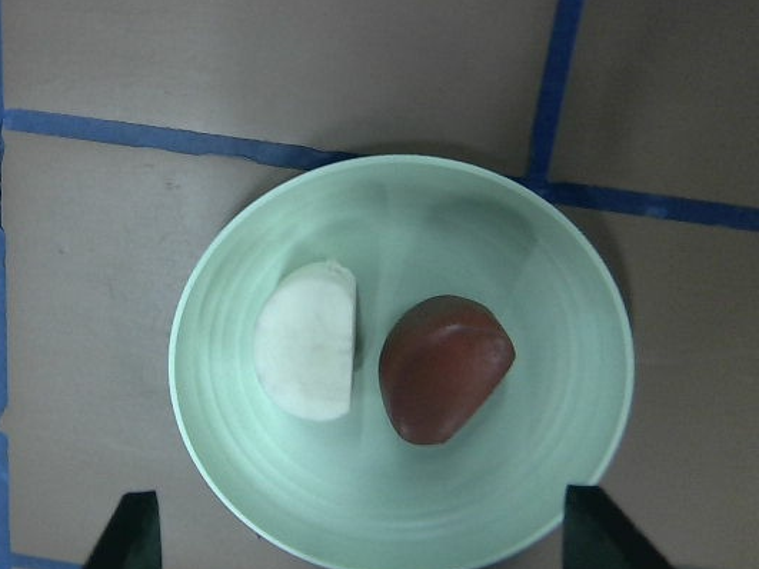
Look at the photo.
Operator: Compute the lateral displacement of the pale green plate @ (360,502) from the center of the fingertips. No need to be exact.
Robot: Right: 1 centimeter
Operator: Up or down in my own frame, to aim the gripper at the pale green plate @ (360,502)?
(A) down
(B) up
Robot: A
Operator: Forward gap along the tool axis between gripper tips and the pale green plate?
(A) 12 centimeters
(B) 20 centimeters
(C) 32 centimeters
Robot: A
